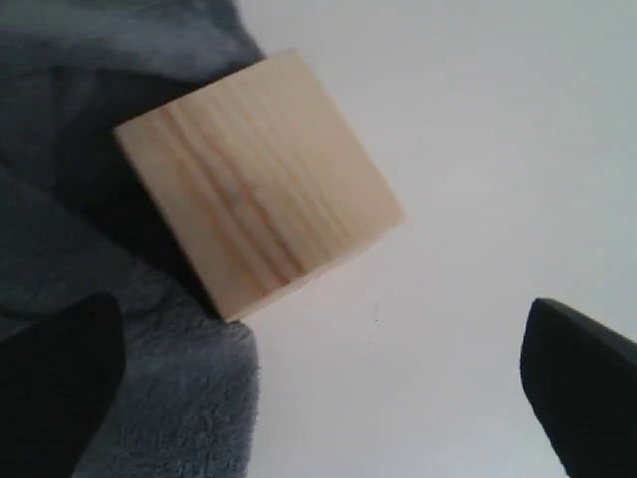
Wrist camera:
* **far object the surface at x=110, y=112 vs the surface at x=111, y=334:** The surface at x=110, y=112.
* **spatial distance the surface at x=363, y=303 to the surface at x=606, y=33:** 229 mm.
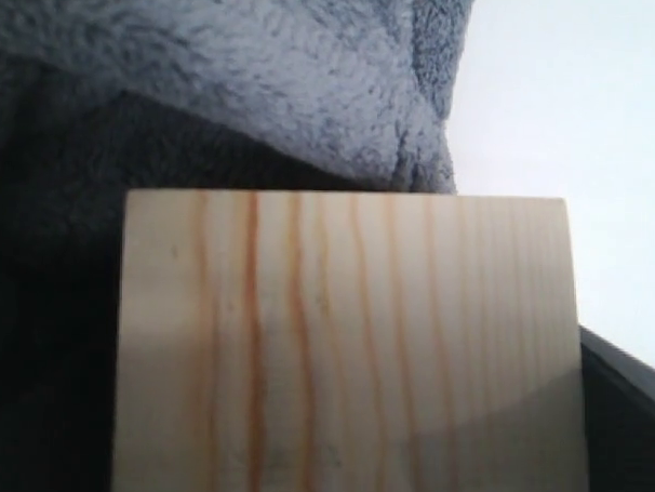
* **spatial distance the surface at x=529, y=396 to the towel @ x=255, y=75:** 72 mm.
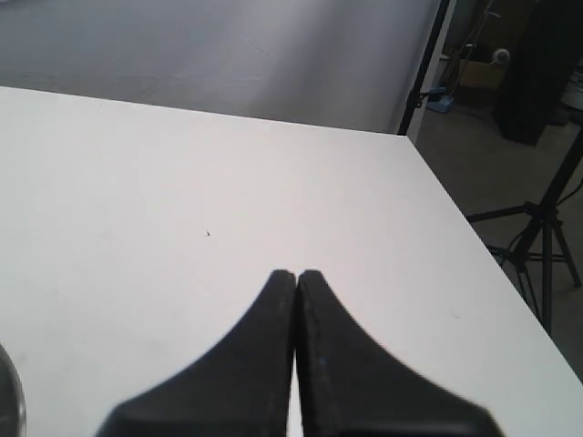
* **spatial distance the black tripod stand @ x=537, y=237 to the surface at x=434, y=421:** 1593 mm.
